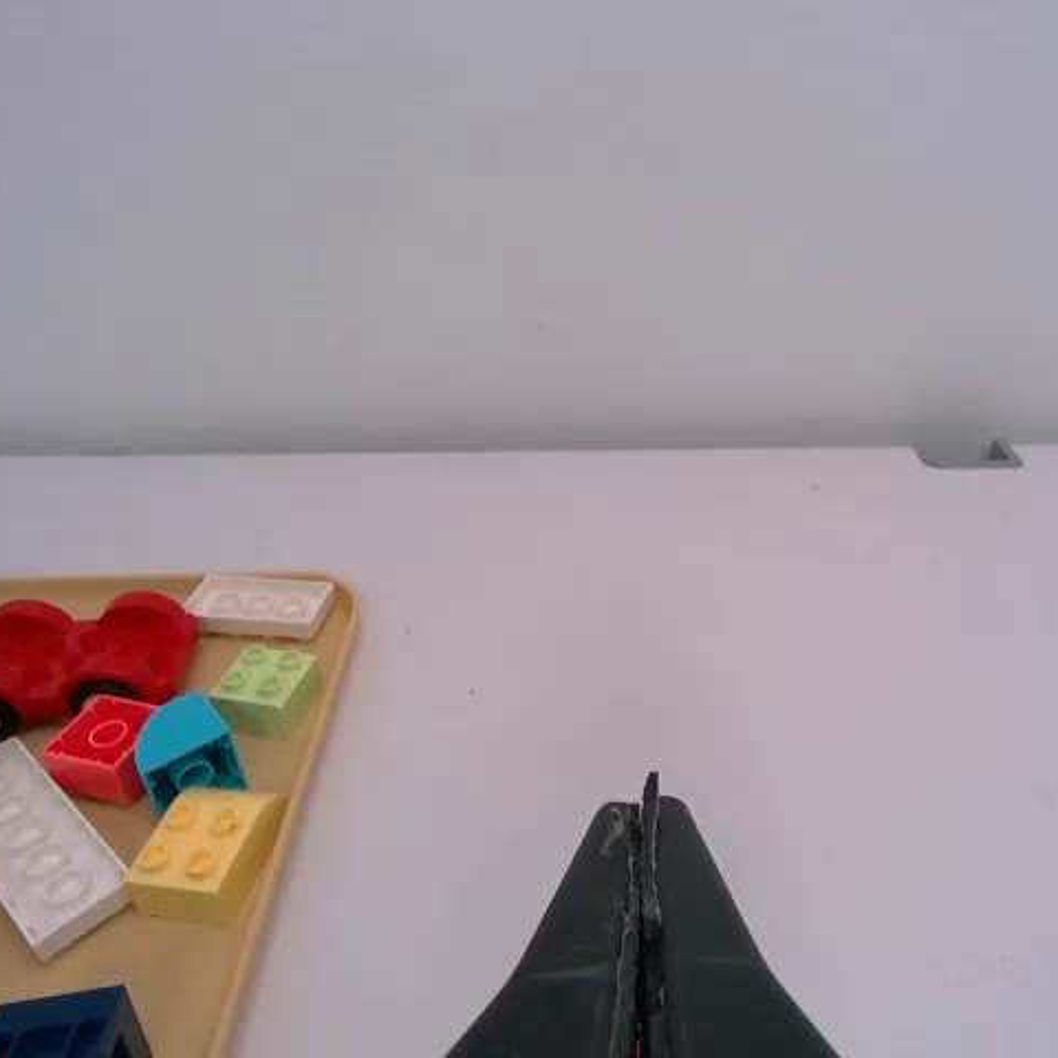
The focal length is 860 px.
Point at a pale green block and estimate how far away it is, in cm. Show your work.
Position in the image: (267, 693)
Edges: (235, 662), (302, 713)
Apparent size = √((302 - 235)² + (713 - 662)²) = 84 px
Physical size ≈ 3.6 cm
Distance = focal length × physical size / apparent size = 860 × 3.6 / 84 = 36.9 cm
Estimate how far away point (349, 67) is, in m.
0.464
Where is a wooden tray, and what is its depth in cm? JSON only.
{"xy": [184, 970], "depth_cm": 26.8}
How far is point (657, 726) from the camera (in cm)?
36.1
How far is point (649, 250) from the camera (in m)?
0.523
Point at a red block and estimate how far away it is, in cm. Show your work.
Position in the image: (91, 754)
Edges: (89, 796), (105, 696)
Apparent size = √((105 - 89)² + (796 - 696)²) = 101 px
Physical size ≈ 3.8 cm
Distance = focal length × physical size / apparent size = 860 × 3.8 / 101 = 32.4 cm
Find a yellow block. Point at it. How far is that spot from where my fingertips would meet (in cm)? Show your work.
Where the fingertips would meet: at (631, 850), depth ≈ 9.5 cm
Yellow block: at (195, 871), depth ≈ 27.4 cm
Ahead = object depth - fingertip depth = 27.4 - 9.5 = 17.9 cm
Right of the fingertips ≈ -13.9 cm
Down from the fingertips ≈ 7.3 cm
Distance = √(ahead² + right² + down²) = √(17.9² + (-13.9)² + 7.3²) = 23.8 cm
